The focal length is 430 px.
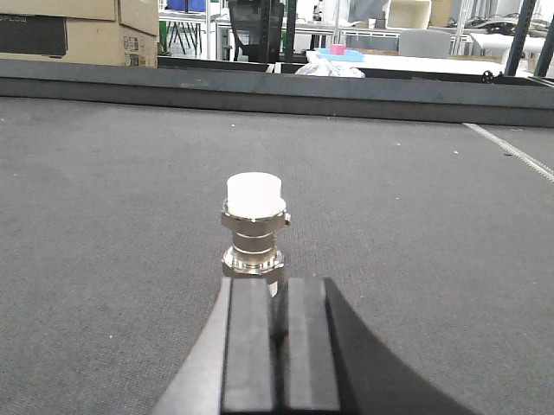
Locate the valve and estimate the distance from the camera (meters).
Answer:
(253, 228), 0.287 meters

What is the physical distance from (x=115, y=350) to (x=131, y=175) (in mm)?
313

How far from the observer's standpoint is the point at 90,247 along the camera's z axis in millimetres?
398

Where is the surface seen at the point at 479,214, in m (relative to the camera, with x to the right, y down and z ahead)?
(0.232, 0.024, 0.492)

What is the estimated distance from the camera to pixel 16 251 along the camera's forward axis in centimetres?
38.9

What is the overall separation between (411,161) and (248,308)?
1.957 feet

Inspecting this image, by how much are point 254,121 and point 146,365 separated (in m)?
0.60

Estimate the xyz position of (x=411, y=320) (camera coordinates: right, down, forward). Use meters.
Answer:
(0.101, 0.095, 0.323)

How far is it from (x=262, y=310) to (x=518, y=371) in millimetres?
262

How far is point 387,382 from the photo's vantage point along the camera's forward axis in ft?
0.24

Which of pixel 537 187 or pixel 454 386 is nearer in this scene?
pixel 454 386

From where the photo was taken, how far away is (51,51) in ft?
2.83

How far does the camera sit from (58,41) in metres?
0.86

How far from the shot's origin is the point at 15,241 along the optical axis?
0.41 meters

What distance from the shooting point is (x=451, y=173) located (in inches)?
24.02

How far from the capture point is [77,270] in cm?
36.5

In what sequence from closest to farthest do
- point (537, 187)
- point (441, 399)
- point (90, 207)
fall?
point (441, 399) < point (90, 207) < point (537, 187)

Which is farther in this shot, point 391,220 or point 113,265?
point 391,220
